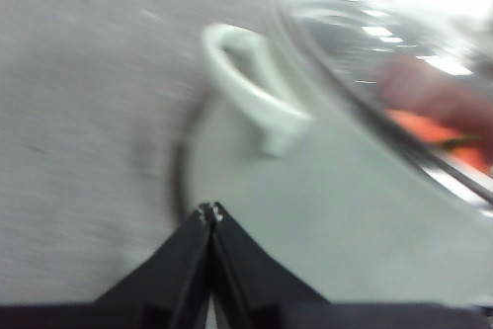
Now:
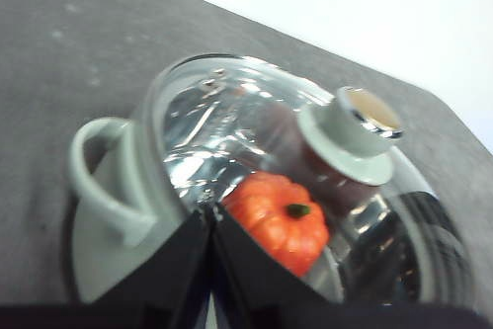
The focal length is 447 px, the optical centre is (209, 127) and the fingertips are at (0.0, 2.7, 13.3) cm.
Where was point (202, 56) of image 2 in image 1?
out of view
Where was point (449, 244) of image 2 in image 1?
out of view
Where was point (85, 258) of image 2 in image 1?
[207, 178]
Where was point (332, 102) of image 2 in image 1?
out of view
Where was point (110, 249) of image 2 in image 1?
[245, 161]
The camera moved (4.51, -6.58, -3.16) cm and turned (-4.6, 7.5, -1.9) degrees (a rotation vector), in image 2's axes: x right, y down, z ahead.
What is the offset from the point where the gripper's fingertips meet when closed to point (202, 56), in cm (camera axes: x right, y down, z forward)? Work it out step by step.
Match in image 1: out of view, so can't triangulate
Depth by eye ~ 33.3 cm
Right of the camera = (x - centre x) * depth / focal length = (202 - 209) * 33.3 / 447 = -0.5 cm
Down from the camera = (y - centre y) * depth / focal length = (56 - 127) * 33.3 / 447 = -5.3 cm
From the fingertips = (right, down, depth) - fingertips = (-0.5, -5.3, 33.3) - (0.0, 2.7, 13.3) = (-0.5, -8.0, 20.0) cm
Between the fingers? no
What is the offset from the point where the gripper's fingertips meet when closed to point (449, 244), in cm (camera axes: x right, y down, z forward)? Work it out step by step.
Match in image 1: out of view, so can't triangulate
Depth by eye ~ 31.3 cm
Right of the camera ~ 16.6 cm
Down from the camera ~ 8.1 cm
From the fingertips = (right, down, depth) - fingertips = (16.6, 8.1, 31.3) - (0.0, 2.7, 13.3) = (16.6, 5.4, 18.0) cm
Between the fingers? no
